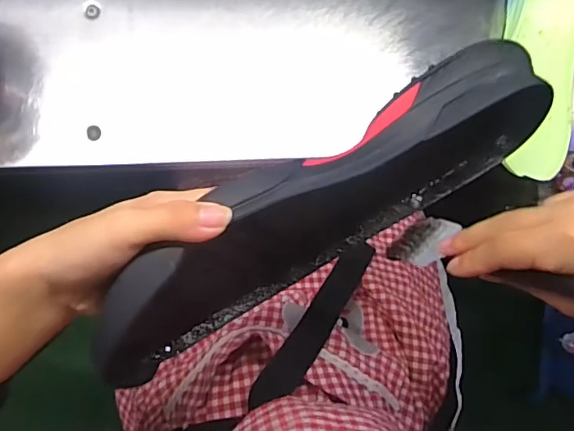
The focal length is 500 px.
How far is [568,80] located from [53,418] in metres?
0.677

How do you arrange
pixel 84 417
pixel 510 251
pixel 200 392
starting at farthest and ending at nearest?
1. pixel 84 417
2. pixel 200 392
3. pixel 510 251

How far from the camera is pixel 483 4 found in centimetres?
60.0

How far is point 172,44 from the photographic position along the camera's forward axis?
58.9cm

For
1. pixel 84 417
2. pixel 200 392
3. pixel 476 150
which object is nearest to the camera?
pixel 476 150

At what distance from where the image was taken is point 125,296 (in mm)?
261

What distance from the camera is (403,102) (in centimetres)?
30.6

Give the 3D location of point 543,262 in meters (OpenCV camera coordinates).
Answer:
(0.130, 0.024, 0.249)

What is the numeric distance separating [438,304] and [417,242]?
0.282 m

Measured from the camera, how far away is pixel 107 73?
589 mm

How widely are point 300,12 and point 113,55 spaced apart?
8.73 inches

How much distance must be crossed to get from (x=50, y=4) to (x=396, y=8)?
1.312ft

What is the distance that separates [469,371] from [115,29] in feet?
4.236

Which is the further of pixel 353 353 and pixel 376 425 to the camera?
pixel 353 353

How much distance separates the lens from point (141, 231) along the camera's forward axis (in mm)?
255

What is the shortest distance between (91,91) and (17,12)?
0.391 feet

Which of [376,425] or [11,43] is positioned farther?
[11,43]

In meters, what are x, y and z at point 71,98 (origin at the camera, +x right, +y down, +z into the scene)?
(-0.245, -0.134, 0.588)

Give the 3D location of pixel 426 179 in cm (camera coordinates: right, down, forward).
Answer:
(10.0, -2.6, 35.4)

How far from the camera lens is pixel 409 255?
13.65 inches

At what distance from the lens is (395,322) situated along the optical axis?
528 millimetres

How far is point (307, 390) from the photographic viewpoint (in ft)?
1.473
